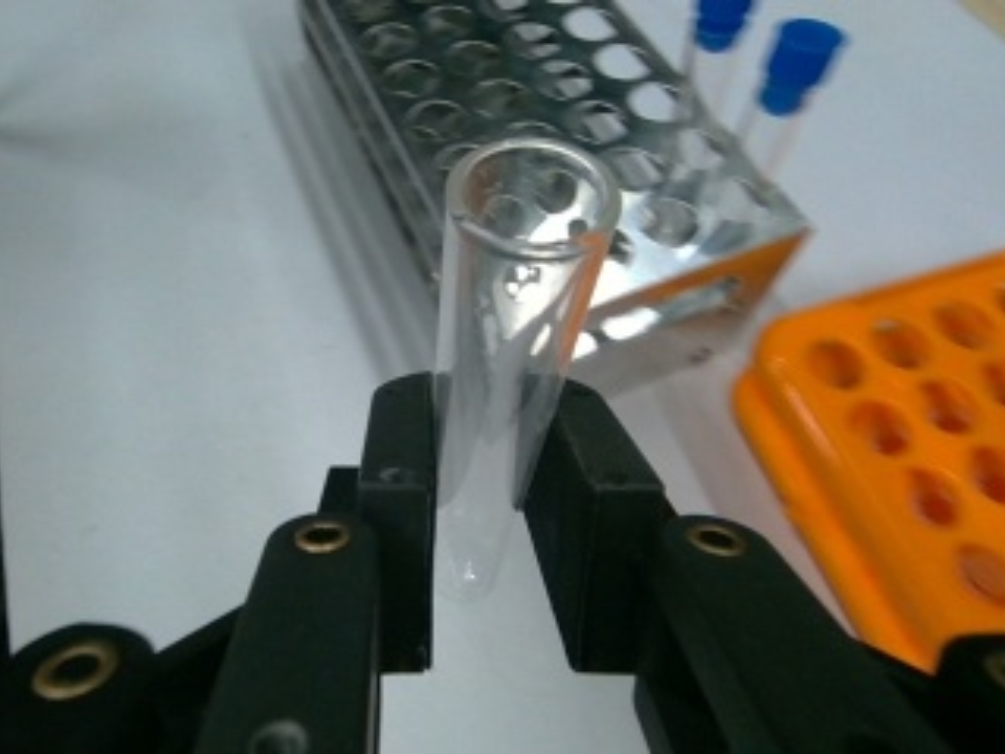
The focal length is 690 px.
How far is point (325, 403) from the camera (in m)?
0.27
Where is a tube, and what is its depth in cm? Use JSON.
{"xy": [535, 193], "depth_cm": 7.5}
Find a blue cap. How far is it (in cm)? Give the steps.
Position in the image: (802, 58)
Edges: (772, 53), (822, 80)
Apparent span = √((822 - 772)² + (80 - 53)²) = 57 px
True span ≈ 1.4 cm
Distance from the camera = focal length · true span / apparent span = 690 · 1.4 / 57 = 16.9 cm
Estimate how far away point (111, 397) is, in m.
0.27
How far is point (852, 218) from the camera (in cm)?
29.3
